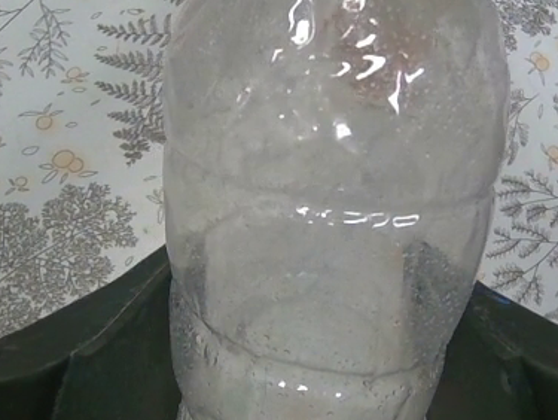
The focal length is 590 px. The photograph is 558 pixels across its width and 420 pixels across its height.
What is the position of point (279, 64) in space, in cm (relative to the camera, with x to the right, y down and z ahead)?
(0.0, -2.0, 7.8)

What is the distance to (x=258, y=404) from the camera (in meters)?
0.089

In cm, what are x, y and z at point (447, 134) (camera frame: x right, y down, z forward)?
(2.4, -1.1, 8.1)

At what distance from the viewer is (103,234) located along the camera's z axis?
316mm

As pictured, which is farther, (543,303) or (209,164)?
(543,303)

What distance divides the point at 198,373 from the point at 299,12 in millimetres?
59

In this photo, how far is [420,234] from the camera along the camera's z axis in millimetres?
82

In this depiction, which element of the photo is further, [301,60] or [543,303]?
[543,303]

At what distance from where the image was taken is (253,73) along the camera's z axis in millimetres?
79

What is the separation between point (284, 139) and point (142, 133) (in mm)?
269

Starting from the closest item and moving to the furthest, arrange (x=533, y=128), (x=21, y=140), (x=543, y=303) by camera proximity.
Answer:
(x=21, y=140) < (x=543, y=303) < (x=533, y=128)

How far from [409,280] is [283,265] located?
18 millimetres

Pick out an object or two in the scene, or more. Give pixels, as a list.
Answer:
- clear colourless bottle (335, 192)

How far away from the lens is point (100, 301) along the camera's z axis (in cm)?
10.2

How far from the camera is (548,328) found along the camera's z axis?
88 mm

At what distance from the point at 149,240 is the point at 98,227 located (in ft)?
0.090

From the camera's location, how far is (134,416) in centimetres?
9.8

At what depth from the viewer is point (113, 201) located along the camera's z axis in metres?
0.322
